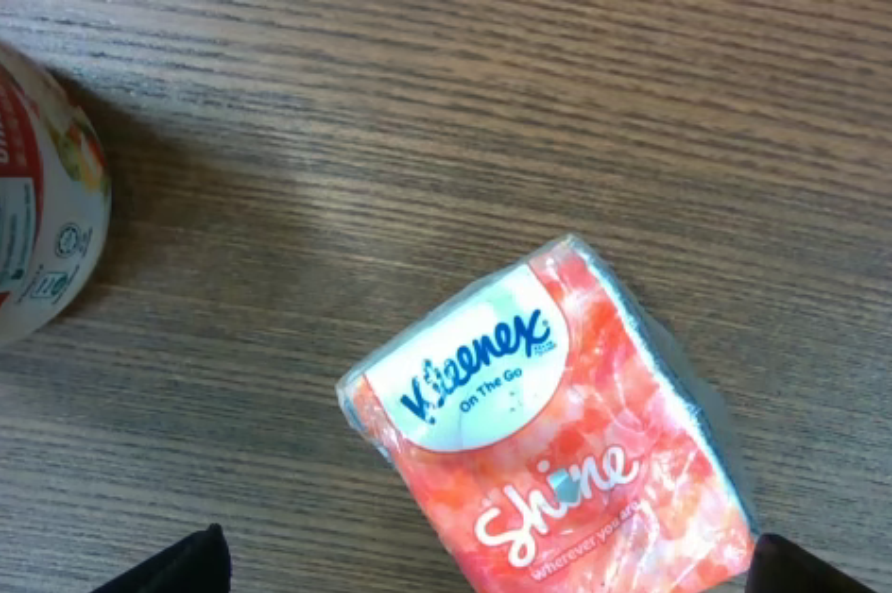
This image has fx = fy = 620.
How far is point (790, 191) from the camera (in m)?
0.136
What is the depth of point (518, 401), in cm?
11.1
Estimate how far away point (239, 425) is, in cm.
13.9
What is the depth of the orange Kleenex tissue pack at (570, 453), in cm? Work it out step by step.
Actual size ≈ 5.5 cm
Edges: (442, 543), (681, 376)
Size in the image = √((681 − 442)² + (543 − 376)²) = 292 px
Depth = focal length × actual size / size in the image = 620 × 5.5 / 292 = 11.7 cm
